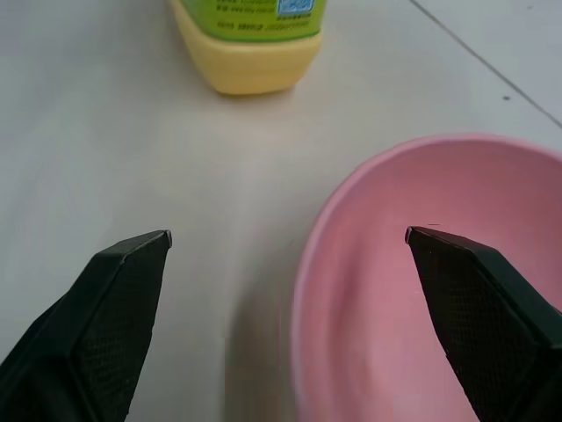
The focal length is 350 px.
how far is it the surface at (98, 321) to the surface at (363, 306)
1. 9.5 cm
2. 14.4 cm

1

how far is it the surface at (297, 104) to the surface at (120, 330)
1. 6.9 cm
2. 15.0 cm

2

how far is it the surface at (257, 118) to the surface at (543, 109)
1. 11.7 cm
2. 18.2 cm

2

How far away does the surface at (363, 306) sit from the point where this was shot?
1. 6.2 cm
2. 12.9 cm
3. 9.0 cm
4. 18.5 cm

2

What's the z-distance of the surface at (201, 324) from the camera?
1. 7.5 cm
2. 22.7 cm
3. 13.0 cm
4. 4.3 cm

3

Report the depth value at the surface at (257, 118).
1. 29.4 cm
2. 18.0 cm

2

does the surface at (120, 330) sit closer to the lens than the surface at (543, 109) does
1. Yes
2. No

1

